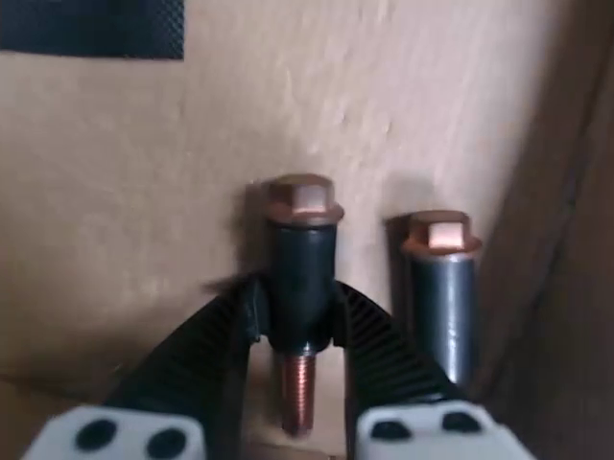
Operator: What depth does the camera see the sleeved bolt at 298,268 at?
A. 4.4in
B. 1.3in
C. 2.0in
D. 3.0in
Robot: A. 4.4in
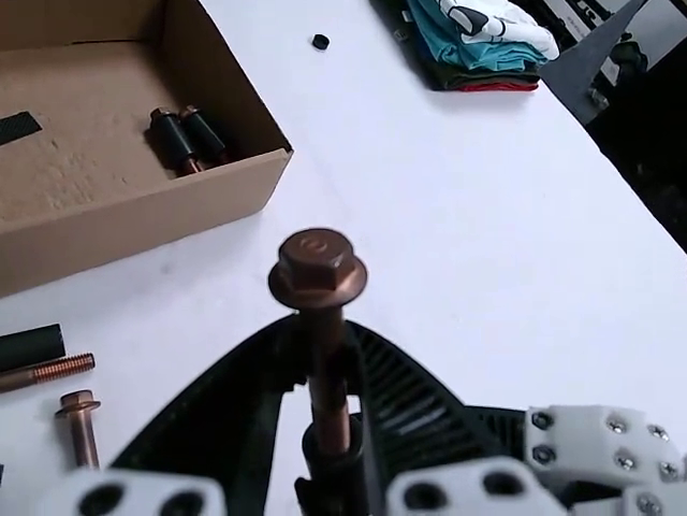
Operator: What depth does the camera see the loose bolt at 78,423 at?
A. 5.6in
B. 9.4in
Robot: B. 9.4in
